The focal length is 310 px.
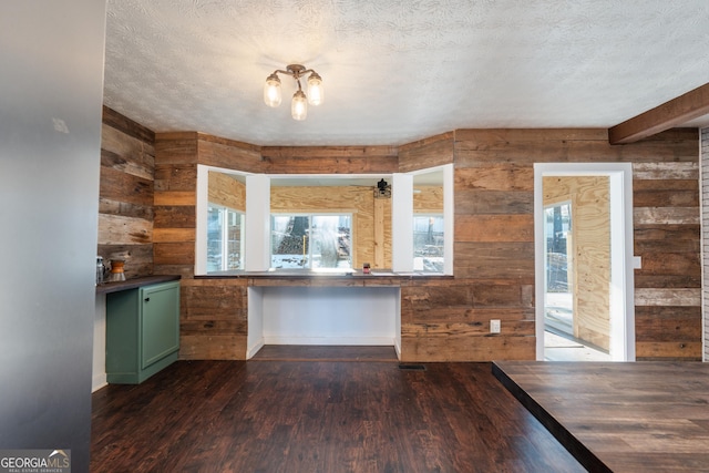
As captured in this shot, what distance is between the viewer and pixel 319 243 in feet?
20.2

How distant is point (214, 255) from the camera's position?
491 centimetres

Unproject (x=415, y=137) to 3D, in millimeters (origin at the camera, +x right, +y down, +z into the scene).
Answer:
(658, -1055, 3285)

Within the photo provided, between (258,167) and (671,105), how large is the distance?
3787 mm

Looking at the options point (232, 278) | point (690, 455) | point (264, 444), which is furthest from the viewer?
point (232, 278)

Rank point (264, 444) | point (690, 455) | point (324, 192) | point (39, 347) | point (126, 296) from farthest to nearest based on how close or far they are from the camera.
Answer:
point (324, 192), point (126, 296), point (264, 444), point (690, 455), point (39, 347)

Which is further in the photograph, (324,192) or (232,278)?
(324,192)

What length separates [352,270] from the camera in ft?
12.0

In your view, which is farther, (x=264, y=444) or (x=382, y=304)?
(x=382, y=304)

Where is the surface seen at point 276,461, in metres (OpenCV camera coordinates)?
(-0.44, 1.26, 1.72)

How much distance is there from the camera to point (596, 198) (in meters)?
3.71

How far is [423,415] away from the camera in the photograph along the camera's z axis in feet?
7.13

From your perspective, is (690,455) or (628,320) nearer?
(690,455)

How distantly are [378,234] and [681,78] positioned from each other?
4.34 meters

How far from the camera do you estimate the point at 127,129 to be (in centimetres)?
287

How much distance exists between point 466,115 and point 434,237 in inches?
142

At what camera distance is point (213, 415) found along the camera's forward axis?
2172mm

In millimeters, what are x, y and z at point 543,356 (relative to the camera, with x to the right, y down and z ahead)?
(1886, 1195, 3064)

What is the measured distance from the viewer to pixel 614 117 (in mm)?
2822

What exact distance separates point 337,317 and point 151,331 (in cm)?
189

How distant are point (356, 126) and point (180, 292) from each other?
8.10 ft

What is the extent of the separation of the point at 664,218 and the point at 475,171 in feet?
6.25

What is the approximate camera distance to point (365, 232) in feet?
19.7
